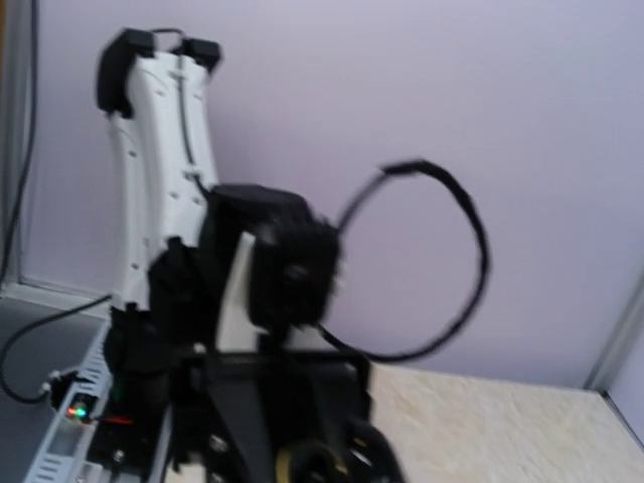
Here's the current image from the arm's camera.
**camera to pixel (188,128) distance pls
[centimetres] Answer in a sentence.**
Pixel (188,128) lies at roughly 40.6cm from the camera.

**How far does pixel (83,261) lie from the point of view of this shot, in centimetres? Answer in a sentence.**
In camera coordinates, pixel (83,261) has a depth of 73.0cm.

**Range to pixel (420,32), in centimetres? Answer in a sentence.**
In camera coordinates, pixel (420,32) has a depth of 62.8cm.

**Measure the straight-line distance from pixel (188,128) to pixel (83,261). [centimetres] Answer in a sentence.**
Pixel (188,128) and pixel (83,261) are 42.5cm apart.

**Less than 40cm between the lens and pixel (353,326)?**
No

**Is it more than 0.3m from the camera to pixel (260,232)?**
No

